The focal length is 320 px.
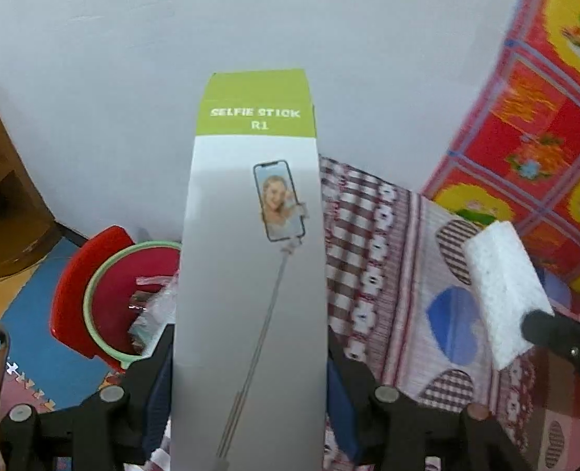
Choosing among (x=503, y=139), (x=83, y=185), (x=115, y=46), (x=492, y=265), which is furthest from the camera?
(x=83, y=185)

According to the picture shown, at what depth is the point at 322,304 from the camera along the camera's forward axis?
104mm

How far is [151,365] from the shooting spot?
0.085 metres

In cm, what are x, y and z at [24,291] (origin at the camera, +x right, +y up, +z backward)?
(-101.3, -20.9, -89.8)

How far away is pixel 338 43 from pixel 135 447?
0.339 m

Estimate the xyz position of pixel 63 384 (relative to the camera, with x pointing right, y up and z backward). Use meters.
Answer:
(-0.726, -0.488, -0.762)

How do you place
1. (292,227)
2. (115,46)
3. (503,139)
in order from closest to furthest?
(292,227) < (503,139) < (115,46)

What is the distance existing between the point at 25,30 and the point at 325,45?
1.777 ft

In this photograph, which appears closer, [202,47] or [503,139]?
[503,139]

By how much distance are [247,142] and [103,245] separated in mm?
589

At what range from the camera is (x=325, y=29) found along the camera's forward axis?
26.9 cm

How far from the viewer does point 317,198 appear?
0.119 metres

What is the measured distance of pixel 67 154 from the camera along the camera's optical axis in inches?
23.69

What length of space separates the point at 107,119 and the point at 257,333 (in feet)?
1.774

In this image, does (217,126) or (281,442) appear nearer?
(281,442)

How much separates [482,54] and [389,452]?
31.8 cm

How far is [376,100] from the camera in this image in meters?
0.311

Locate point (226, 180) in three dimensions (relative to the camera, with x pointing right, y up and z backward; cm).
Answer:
(-2.4, 2.1, -11.8)

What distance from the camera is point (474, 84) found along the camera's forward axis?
0.819ft

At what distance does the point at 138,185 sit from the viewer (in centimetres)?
59.9

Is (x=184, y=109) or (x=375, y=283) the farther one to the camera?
(x=184, y=109)

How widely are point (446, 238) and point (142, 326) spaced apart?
586mm

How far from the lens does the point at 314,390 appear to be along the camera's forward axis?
0.093 meters
